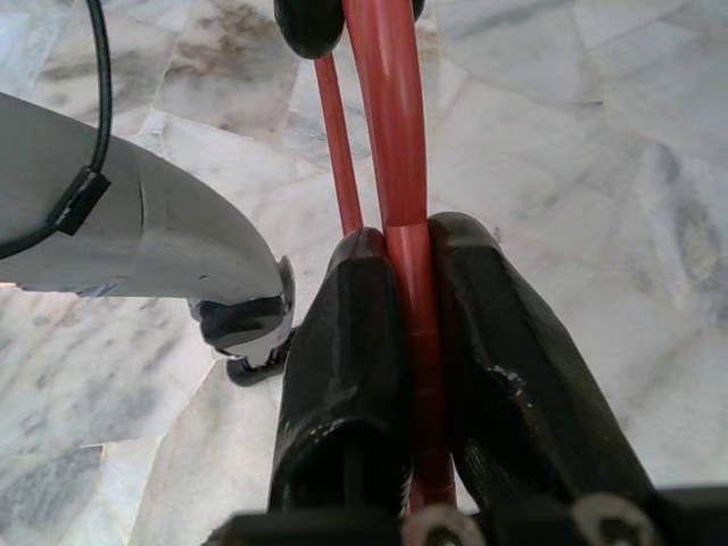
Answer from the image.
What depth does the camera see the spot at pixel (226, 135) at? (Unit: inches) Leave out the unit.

38.2

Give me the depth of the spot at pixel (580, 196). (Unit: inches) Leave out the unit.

33.6

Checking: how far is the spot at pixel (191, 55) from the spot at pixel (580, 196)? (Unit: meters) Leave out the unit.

0.914

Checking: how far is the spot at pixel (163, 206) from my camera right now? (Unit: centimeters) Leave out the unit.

26.4

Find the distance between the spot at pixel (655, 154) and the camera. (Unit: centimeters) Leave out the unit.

87.7

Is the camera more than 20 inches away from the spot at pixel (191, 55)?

Yes

